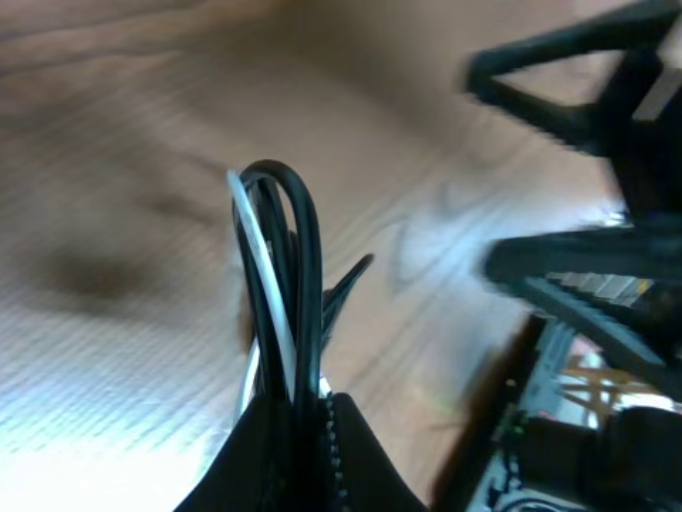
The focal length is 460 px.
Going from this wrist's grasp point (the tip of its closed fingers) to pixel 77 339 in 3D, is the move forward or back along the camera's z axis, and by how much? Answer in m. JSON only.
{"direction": "forward", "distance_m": 0.111}

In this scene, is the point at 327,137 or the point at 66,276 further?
the point at 327,137

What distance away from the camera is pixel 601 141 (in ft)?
0.685

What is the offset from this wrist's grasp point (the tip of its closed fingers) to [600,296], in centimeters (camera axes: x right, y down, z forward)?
(8.7, -2.2, 5.1)

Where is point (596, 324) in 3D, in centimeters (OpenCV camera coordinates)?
(7.6, 2.1, 14.5)

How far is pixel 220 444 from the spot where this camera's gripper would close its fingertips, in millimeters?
186

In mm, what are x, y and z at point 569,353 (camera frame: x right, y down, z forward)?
(247, 106, 521)

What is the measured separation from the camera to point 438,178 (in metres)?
0.431

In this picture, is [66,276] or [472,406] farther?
[472,406]

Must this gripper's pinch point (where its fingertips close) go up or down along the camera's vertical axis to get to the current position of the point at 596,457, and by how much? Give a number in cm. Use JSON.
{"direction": "down", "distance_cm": 11.9}

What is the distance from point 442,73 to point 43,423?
0.424m

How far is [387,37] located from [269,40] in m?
0.132

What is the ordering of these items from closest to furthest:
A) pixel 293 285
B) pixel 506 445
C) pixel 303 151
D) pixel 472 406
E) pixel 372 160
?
1. pixel 293 285
2. pixel 303 151
3. pixel 372 160
4. pixel 506 445
5. pixel 472 406

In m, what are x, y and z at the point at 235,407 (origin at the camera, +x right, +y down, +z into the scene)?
(-0.062, 0.088, 0.264)

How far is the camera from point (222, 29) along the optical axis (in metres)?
0.276

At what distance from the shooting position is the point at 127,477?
0.218 meters

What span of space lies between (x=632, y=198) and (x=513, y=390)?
0.313 metres

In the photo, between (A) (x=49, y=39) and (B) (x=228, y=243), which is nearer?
(A) (x=49, y=39)

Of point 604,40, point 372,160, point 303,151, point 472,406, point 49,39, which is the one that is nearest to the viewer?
point 604,40

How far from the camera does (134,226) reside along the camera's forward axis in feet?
0.752

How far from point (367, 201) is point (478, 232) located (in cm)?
16.6

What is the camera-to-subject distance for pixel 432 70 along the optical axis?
43.8 cm

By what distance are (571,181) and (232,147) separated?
55.5 centimetres

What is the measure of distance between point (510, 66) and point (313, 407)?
168mm

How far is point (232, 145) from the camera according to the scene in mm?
275

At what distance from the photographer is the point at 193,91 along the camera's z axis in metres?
0.259

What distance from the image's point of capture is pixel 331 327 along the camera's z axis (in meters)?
0.322
